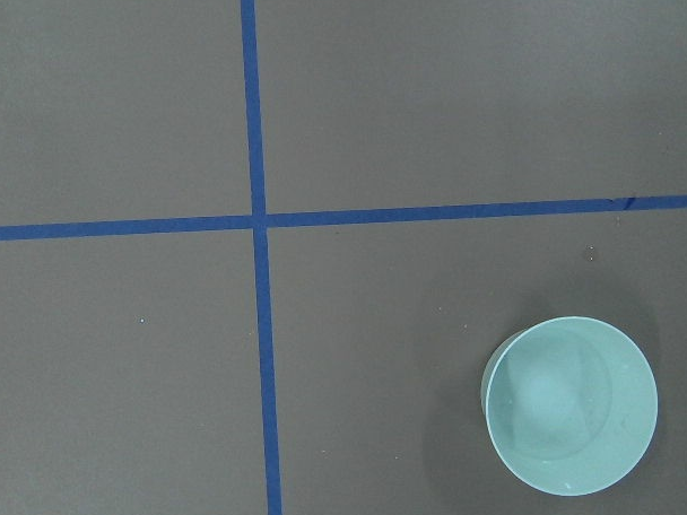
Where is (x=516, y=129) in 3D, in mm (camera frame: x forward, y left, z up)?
(401, -133, 98)

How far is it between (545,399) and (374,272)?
16.3 cm

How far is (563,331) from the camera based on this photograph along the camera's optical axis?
1.301 ft

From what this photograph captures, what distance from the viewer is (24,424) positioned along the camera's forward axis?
1.231 ft

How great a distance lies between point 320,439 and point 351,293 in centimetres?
11.1

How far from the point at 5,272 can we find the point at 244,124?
201 mm

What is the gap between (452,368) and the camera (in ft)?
1.295

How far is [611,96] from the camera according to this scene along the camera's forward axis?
406 mm

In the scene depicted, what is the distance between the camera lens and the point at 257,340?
38.6cm

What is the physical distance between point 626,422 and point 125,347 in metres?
0.372

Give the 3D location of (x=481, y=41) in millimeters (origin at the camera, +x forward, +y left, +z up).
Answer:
(401, -106, 165)

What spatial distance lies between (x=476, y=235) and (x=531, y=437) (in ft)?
0.524

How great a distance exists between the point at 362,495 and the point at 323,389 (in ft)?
0.277

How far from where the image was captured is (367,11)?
396mm

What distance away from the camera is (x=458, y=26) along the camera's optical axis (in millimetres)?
400

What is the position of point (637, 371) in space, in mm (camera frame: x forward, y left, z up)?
(369, -209, -81)

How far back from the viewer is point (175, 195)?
385 millimetres

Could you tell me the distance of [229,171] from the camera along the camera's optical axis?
388 mm
